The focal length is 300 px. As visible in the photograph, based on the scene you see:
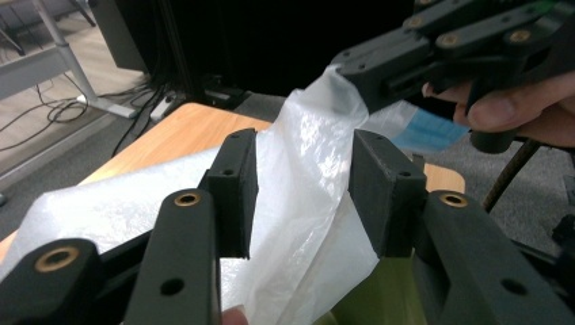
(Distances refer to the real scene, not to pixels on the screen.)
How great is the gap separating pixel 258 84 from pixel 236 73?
15.2 centimetres

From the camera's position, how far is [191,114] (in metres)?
0.655

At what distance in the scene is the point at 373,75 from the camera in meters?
0.113

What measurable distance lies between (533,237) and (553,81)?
131.3 centimetres

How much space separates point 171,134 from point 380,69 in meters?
0.561

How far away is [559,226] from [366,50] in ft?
4.515

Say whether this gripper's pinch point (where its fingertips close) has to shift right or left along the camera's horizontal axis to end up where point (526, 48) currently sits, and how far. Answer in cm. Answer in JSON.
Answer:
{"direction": "right", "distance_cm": 8.0}

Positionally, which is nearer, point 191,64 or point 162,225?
point 162,225

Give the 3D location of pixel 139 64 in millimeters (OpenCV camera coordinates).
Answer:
(-927, -614, 1827)

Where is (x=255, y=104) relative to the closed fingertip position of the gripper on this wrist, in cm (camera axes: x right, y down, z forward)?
(-20.2, -35.3, 172.2)

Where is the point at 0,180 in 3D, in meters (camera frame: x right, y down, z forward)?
(-1.360, 0.087, 1.387)

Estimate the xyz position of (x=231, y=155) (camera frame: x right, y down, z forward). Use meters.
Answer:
(-0.019, -0.003, 0.101)

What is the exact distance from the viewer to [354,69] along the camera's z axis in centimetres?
11.4

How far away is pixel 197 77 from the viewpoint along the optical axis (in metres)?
1.655

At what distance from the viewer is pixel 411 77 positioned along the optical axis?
114mm

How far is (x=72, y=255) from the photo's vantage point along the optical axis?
0.206 feet

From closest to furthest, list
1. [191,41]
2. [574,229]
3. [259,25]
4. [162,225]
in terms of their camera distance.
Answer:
[162,225] < [574,229] < [259,25] < [191,41]

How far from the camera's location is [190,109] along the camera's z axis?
2.200ft

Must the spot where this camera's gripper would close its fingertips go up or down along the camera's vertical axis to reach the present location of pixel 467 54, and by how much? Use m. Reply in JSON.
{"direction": "up", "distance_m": 0.037}

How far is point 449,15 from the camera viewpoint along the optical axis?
4.91 inches

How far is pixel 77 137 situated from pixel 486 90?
6.461ft

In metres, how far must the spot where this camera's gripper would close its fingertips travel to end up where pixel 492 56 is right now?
0.082

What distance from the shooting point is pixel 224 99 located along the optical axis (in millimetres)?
1816

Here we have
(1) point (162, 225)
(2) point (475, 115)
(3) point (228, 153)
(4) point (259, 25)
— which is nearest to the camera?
(1) point (162, 225)

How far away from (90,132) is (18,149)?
0.352m

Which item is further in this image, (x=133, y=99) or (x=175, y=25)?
(x=133, y=99)
